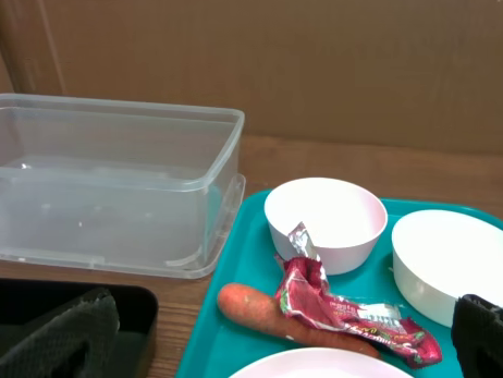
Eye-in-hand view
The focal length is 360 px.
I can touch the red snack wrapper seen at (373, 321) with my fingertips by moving 0.07 m right, 0.14 m down and 0.12 m forward.
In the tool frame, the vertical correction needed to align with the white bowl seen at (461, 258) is 0.15 m down.
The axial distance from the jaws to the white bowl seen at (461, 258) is 0.21 m.
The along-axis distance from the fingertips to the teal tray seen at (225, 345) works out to 0.11 m.
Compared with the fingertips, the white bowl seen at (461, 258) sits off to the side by 0.17 m right.
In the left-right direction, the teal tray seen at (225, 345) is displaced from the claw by 0.05 m left.
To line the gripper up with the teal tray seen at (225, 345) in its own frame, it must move 0.16 m down.
